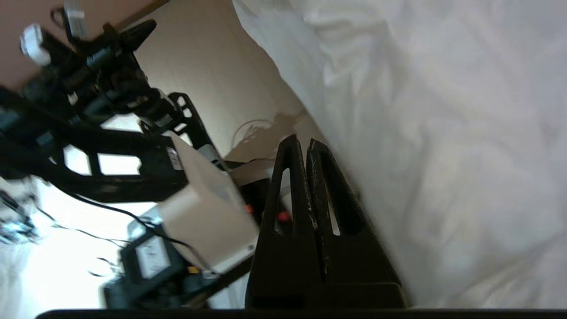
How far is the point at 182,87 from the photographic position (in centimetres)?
147.1

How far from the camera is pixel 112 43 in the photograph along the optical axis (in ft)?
1.662

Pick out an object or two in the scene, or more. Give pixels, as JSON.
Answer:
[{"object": "pale floor", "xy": [212, 71]}, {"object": "hanging white fabric", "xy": [443, 155]}]

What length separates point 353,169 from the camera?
39.4 centimetres
